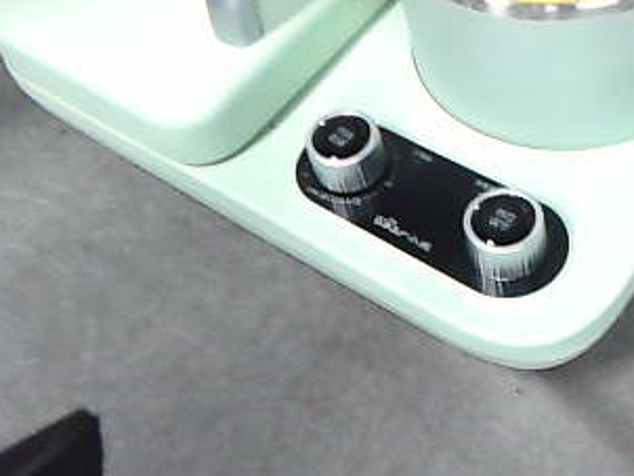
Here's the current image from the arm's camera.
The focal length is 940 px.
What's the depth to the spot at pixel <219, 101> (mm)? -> 426mm
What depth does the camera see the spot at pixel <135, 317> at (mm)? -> 475mm
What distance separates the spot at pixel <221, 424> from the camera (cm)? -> 43.2cm
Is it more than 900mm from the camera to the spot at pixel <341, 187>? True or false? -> False
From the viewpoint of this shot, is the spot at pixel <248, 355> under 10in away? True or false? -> False
